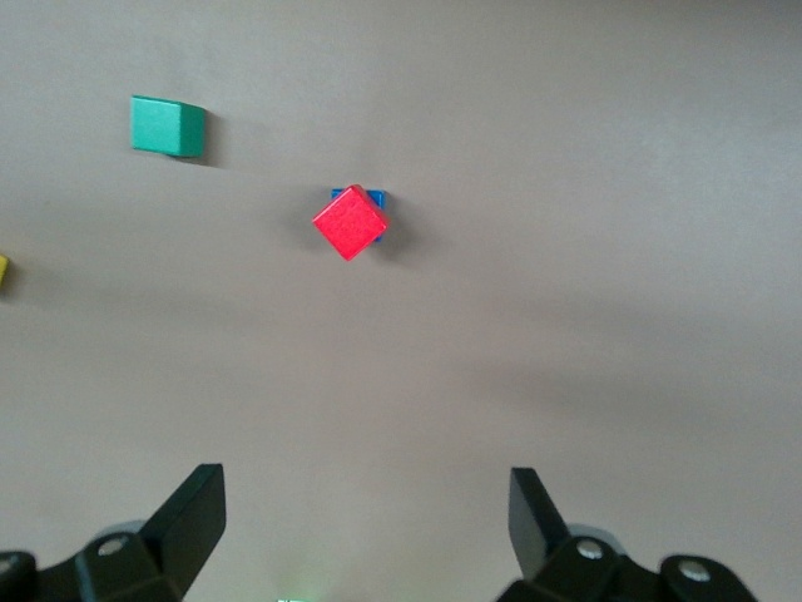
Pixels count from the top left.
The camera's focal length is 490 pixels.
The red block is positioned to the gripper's left.
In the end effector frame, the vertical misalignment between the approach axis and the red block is 0.10m up.
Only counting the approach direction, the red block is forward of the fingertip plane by 0.28m.
